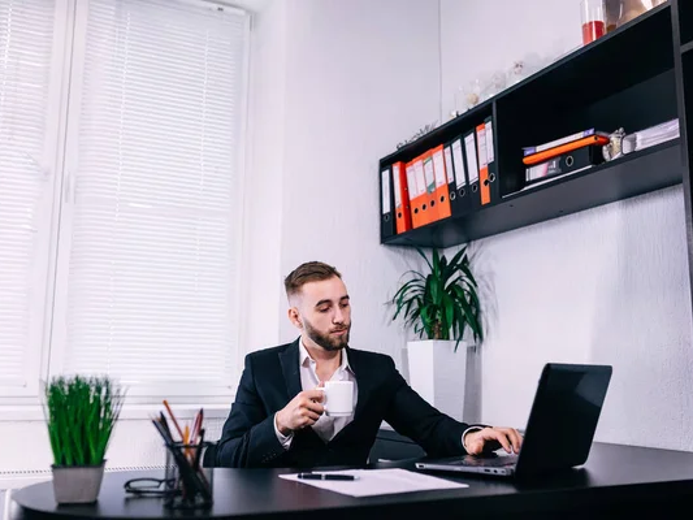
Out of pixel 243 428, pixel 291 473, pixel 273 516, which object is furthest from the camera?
pixel 243 428

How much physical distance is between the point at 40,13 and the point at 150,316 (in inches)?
54.6

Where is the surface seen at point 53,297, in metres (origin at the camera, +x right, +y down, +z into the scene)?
(-1.19, 0.15, 2.84)

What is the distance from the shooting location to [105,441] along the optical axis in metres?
1.08

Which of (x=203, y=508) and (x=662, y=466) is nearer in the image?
(x=203, y=508)

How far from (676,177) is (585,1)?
0.62 metres

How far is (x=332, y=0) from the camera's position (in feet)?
10.5

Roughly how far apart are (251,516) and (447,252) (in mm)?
2279

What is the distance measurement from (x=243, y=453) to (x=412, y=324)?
1.46m

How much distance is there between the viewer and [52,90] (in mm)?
2954

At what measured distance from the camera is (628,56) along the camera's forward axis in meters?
2.04

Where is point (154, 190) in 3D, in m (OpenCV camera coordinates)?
(-0.85, -0.31, 3.10)

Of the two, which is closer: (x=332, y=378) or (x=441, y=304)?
(x=332, y=378)

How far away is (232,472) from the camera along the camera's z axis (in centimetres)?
141

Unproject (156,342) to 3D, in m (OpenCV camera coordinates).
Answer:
(-0.82, 0.35, 3.01)

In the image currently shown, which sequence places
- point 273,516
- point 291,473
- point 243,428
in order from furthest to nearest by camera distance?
point 243,428 > point 291,473 > point 273,516

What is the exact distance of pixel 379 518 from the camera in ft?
3.46

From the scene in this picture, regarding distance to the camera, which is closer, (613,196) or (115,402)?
(115,402)

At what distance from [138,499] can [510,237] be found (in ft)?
6.54

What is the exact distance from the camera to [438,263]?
9.51 feet

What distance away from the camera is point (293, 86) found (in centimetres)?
306

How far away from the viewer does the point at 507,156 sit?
240 cm

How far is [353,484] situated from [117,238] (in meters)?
2.08
